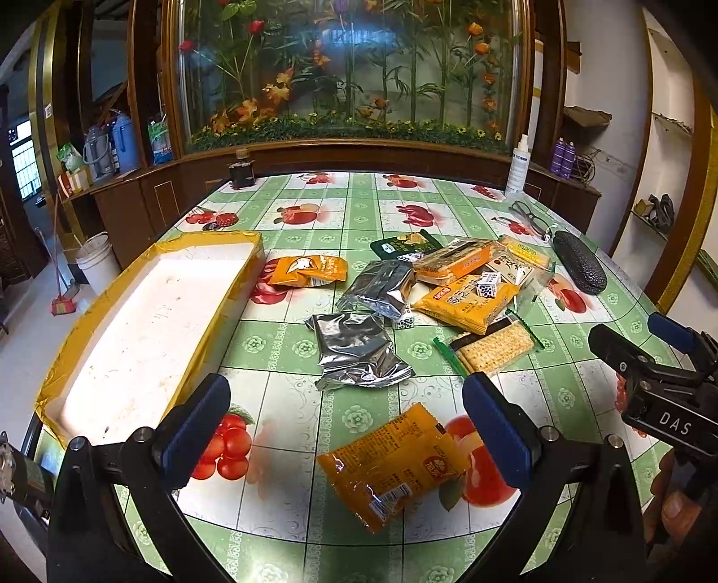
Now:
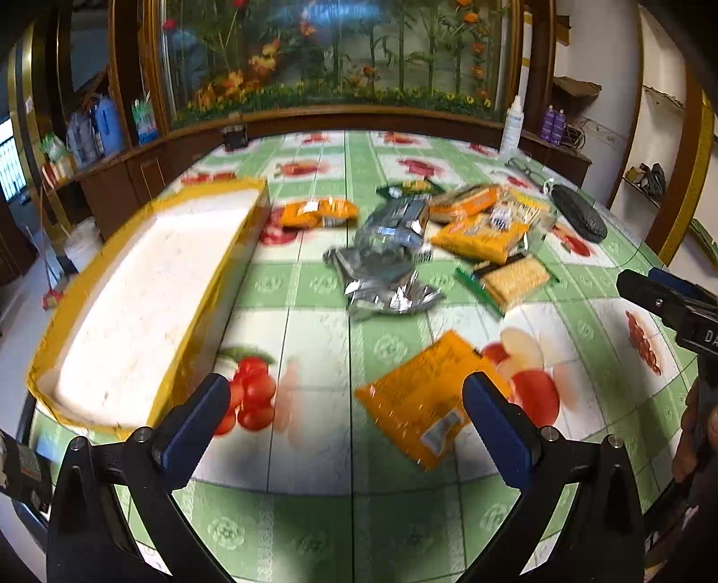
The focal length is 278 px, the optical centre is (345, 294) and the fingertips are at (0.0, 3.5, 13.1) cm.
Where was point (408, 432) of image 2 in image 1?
[360, 498]
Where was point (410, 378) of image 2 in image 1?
[370, 449]
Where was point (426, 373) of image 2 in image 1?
[386, 445]
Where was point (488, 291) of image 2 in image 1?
[464, 363]
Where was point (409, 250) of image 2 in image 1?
[389, 318]
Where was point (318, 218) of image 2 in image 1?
[307, 278]
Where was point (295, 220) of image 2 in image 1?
[285, 278]
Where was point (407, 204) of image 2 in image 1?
[394, 267]
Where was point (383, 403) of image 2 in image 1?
[342, 470]
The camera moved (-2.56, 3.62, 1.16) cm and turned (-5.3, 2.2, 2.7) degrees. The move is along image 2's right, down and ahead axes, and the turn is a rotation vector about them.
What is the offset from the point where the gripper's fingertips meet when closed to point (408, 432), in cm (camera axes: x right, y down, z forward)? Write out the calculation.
Match in image 1: (360, 498)
Lens distortion: large, but it has little effect on this depth
Without the rotation = (360, 498) rotated by (5.3, -2.2, -2.7) degrees = (357, 460)
Shift in x = 357 - 408 = -51 px
Pixels from centre = 357 - 345 = 12 px
Depth = (focal length * move right - pixels from centre * move ahead) / shift = (278 * (-2.56) - 12 * 1.16) / (-51) = (-711.68 - 13.92) / (-51) = -725.6 / (-51) = 14.2 cm
Right of the camera: about 3.6 cm
Down from the camera: about 8.0 cm
From the fingertips = (right, down, depth) - fingertips = (3.6, 8.0, 14.2) - (0.0, 3.5, 13.1) = (3.6, 4.5, 1.1) cm
If I closed now, would that point be between the fingertips? no
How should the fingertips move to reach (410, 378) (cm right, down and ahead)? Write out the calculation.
Match in image 1: (370, 449)
Lens distortion: large, but it has little effect on this depth
Without the rotation = (370, 449) rotated by (5.3, -2.2, -2.7) degrees = (365, 415)
Shift in x = 365 - 410 = -45 px
Pixels from centre = 365 - 345 = 20 px
Depth = (focal length * move right - pixels from centre * move ahead) / shift = (278 * (-2.56) - 20 * 1.16) / (-45) = (-711.68 - 23.2) / (-45) = -734.88 / (-45) = 16.3 cm
Right of the camera: about 4.0 cm
Down from the camera: about 5.2 cm
From the fingertips = (right, down, depth) - fingertips = (4.0, 5.2, 16.3) - (0.0, 3.5, 13.1) = (4.0, 1.7, 3.2) cm
If I closed now, would that point be between the fingertips? no
